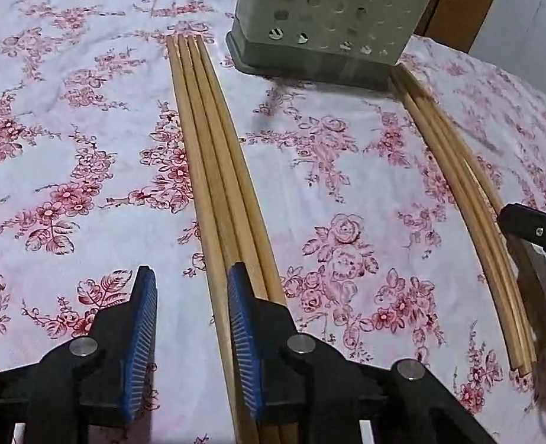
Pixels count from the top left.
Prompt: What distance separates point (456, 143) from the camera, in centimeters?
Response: 25.6 centimeters from the camera.

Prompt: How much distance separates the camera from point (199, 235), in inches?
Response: That's 5.9 inches.

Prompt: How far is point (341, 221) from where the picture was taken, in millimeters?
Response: Close to 178 millimeters.

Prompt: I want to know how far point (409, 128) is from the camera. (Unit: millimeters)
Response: Roughly 254 millimeters from the viewpoint.

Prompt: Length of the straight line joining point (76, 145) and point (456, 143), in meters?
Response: roughly 0.262 meters

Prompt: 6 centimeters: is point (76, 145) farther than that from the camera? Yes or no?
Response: yes

